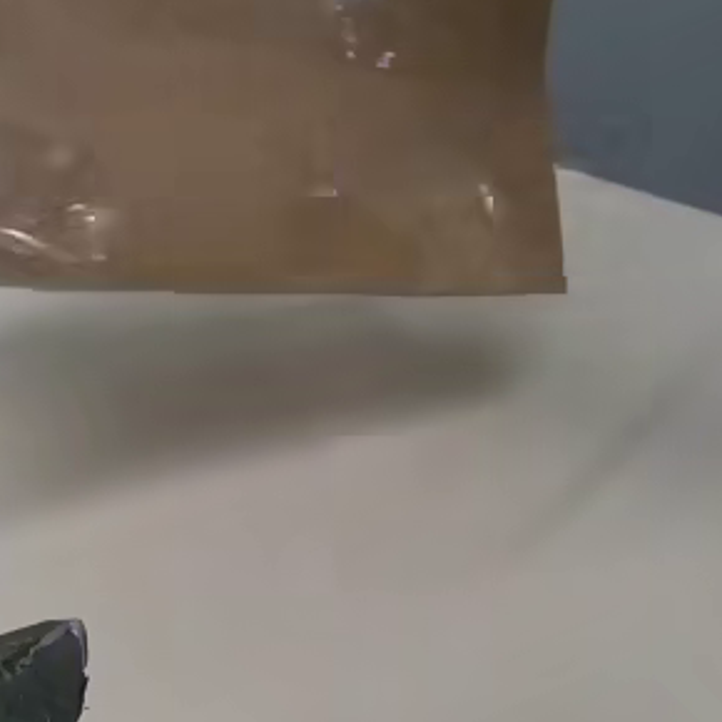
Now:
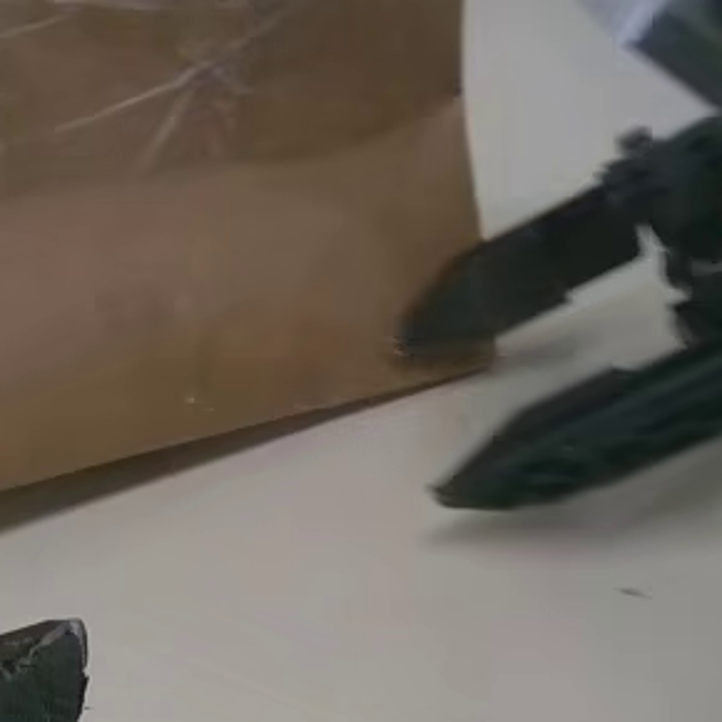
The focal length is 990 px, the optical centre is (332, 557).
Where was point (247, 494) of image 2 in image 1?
out of view
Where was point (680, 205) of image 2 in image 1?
moved
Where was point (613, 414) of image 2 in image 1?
moved
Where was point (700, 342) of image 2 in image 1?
moved
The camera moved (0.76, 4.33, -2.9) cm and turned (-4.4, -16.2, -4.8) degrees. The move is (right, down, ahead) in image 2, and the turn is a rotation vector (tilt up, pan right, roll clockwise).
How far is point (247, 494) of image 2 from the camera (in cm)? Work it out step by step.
Match in image 1: out of view, so can't triangulate
Estimated depth ≈ 27.9 cm
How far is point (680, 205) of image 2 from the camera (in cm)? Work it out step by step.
Match in image 1: it moved, so can't triangulate
Estimated depth ≈ 23.6 cm
